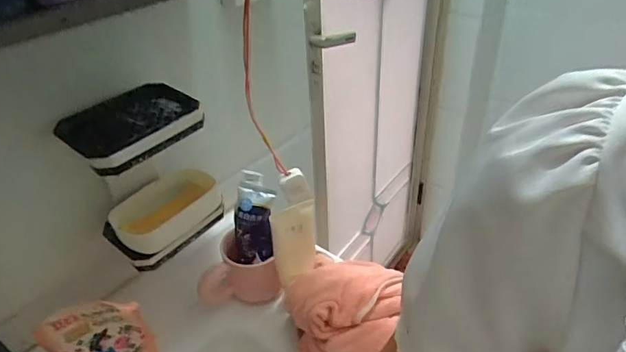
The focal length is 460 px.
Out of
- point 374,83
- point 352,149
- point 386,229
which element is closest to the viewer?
point 374,83

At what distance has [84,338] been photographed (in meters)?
0.486

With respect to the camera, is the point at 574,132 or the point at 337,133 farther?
the point at 337,133

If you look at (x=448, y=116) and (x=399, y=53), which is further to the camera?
(x=448, y=116)

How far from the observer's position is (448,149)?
146.9cm

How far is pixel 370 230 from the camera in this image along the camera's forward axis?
130.6 cm

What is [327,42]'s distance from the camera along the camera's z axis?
78.1cm

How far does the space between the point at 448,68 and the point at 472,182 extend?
111.1 cm

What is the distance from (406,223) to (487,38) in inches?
24.01

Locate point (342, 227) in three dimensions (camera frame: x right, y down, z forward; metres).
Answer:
(0.101, 0.179, 1.595)

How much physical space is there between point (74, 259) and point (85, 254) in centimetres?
1.3

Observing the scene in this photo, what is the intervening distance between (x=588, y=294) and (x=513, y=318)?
35 millimetres

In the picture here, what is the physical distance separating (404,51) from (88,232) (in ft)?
2.942

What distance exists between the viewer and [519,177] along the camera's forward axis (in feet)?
0.618

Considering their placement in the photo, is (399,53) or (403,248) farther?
(403,248)

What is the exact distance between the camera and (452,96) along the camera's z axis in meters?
1.323

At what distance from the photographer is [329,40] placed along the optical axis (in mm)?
775

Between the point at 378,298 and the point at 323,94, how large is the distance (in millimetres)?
553

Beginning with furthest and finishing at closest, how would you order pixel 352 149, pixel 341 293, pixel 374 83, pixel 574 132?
pixel 352 149 → pixel 374 83 → pixel 341 293 → pixel 574 132

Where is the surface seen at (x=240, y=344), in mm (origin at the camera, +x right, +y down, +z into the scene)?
(-94, 218, 593)

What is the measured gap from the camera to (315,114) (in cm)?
102.4

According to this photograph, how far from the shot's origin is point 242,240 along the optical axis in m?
0.598

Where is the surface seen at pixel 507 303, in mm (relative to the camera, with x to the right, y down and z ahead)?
(87, 57, 210)
